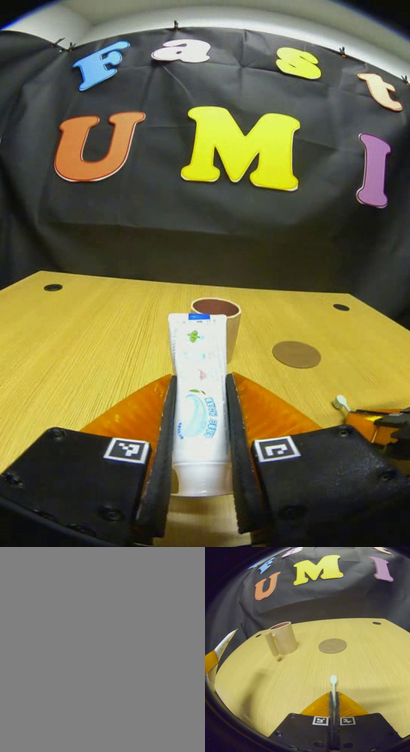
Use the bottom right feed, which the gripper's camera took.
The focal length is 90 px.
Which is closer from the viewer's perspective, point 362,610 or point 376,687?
point 376,687

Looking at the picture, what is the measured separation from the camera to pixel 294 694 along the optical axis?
0.534 ft

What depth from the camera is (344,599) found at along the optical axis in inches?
18.81

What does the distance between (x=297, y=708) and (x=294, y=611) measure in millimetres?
674

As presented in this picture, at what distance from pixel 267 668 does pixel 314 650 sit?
0.538 ft

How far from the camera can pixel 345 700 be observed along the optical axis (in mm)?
100

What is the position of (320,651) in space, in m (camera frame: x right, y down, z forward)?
(0.039, 0.006, 0.275)

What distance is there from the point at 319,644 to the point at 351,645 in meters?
0.109

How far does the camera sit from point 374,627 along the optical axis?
1.163ft

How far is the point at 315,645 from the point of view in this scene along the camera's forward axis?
313 mm

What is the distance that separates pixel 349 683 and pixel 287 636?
231mm

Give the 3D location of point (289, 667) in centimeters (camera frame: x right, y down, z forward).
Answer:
(-5.0, 5.3, 24.4)

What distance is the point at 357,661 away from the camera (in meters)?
0.196

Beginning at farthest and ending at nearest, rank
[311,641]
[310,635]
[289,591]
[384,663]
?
[289,591] > [310,635] > [311,641] > [384,663]

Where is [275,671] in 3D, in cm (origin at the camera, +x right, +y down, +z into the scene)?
(-9.6, 6.6, 24.5)

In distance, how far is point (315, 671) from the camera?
0.207 meters

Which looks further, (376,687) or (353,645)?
(353,645)

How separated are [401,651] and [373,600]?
1.528ft

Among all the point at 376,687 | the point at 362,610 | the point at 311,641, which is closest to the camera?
the point at 376,687

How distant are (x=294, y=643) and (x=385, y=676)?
287mm

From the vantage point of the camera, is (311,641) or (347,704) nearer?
(347,704)

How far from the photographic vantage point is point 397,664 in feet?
0.448

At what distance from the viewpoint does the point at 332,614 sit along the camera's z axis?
57.3cm
